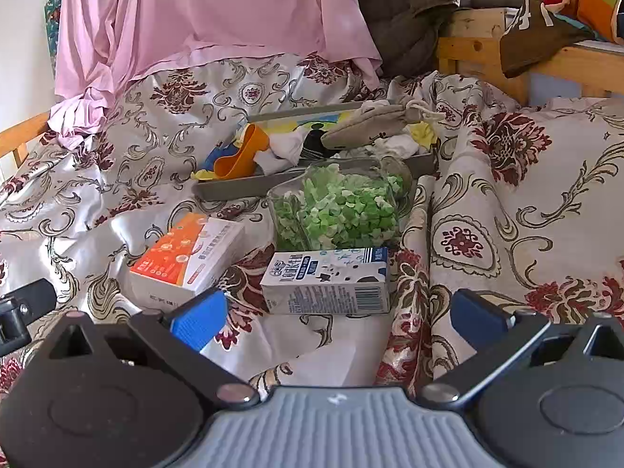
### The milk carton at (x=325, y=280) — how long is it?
11.3 centimetres.

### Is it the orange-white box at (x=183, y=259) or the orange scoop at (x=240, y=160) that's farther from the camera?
The orange scoop.

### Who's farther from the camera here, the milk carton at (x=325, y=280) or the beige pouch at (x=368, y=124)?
The beige pouch.

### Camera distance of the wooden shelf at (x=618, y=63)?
34.3 centimetres.

